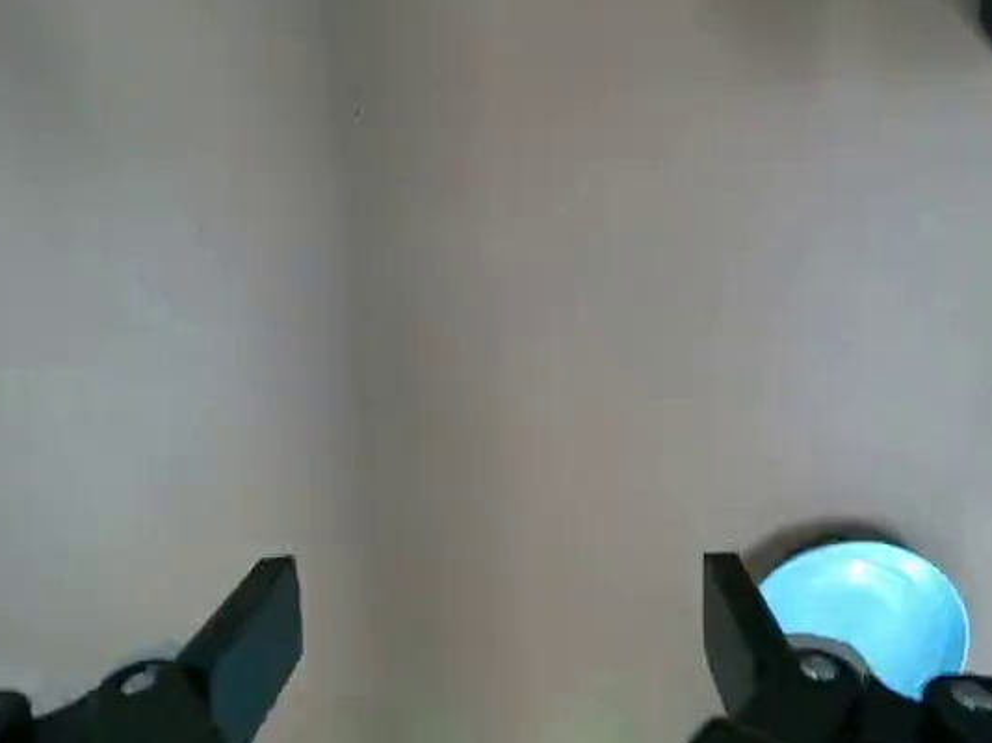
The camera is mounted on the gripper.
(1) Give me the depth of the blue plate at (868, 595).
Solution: 61.0 cm.
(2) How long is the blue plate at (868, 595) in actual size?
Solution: 17.3 cm.
